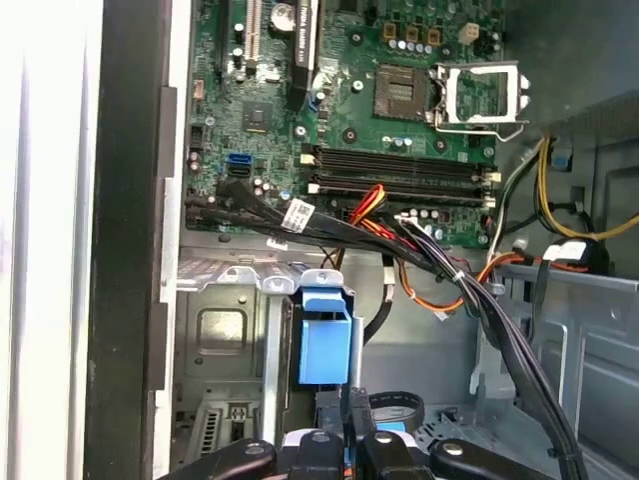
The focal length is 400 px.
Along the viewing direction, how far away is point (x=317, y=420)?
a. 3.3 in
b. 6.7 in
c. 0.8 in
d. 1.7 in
b
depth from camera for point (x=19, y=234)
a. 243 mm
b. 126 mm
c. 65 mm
b
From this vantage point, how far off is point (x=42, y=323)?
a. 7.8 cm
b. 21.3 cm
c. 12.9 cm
c
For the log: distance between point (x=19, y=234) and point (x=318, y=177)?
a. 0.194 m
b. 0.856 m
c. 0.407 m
a
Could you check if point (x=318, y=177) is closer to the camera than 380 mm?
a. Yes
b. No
a
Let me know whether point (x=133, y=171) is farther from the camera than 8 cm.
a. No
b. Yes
b
